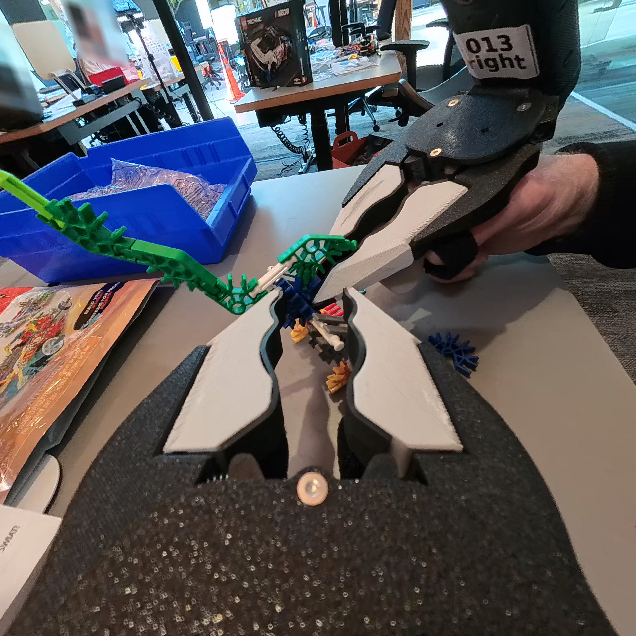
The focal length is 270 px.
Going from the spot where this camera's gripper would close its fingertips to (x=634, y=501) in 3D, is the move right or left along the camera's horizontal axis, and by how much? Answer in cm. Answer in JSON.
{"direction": "right", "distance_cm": 15.5}

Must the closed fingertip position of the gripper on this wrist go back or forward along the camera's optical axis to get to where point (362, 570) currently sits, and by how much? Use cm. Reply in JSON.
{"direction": "back", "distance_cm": 11.0}

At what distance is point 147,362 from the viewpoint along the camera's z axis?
9.72 inches

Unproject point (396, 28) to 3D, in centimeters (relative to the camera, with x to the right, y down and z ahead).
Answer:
(78.5, -290.3, 267.4)

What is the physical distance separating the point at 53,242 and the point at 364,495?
0.42 metres

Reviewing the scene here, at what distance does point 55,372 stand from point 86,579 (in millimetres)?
271

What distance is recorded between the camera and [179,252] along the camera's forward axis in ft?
0.40

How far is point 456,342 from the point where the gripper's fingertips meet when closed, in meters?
0.12

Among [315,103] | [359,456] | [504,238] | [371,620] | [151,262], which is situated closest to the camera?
[371,620]

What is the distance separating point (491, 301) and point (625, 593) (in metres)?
0.17

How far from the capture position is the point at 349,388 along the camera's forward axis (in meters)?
0.08

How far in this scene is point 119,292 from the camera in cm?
28.9

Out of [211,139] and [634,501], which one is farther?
[211,139]

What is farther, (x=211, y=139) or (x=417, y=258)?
(x=211, y=139)

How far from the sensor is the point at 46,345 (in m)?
0.27

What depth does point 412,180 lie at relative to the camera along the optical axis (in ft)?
0.59

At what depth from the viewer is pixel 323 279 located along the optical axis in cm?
16.6

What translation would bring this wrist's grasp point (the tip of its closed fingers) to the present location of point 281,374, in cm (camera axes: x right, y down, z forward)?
(-2.9, 6.0, 6.2)

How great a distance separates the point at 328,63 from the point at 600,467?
1.81 meters

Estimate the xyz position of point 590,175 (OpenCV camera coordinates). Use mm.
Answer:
(171, -89, 167)

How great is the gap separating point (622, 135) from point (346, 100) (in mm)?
1905

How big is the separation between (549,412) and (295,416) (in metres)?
0.16

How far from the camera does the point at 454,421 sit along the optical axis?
6.8 cm

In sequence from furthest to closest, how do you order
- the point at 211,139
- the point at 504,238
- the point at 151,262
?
the point at 211,139
the point at 504,238
the point at 151,262

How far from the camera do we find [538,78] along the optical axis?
133 millimetres

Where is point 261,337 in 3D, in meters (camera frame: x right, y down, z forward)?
(-0.020, 0.007, 0.096)

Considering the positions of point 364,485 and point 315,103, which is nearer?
point 364,485
